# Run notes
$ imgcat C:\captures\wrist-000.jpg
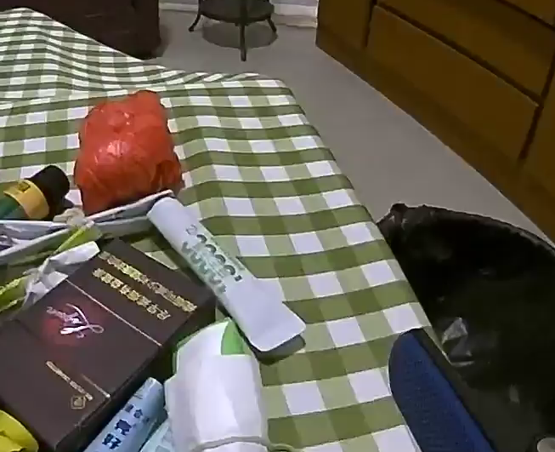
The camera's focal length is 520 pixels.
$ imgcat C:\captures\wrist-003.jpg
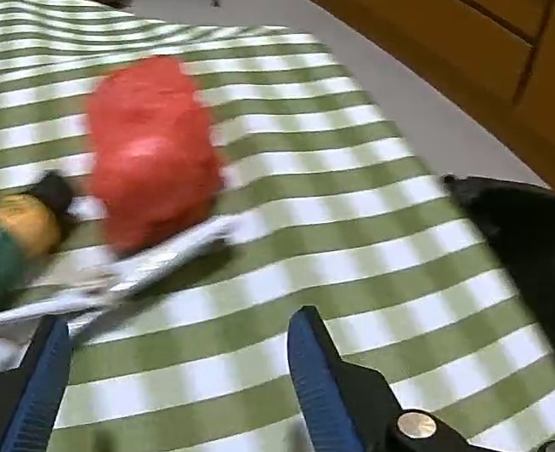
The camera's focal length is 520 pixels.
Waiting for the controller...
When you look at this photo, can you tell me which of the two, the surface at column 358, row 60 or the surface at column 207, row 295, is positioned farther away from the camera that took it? surface at column 358, row 60
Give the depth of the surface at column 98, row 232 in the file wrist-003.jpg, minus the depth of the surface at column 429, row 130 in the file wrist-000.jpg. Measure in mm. -1319
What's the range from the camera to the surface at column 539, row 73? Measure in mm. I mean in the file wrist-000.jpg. 1079
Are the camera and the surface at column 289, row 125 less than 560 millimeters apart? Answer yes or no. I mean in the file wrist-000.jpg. Yes.
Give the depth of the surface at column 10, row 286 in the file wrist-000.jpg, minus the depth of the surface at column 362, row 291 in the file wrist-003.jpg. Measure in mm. -26
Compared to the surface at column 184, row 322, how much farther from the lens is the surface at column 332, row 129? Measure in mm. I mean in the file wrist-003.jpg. 80
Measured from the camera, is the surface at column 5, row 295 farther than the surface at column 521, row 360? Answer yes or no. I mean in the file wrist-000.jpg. No.
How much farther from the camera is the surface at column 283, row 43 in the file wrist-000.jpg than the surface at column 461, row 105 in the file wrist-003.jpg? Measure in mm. 588
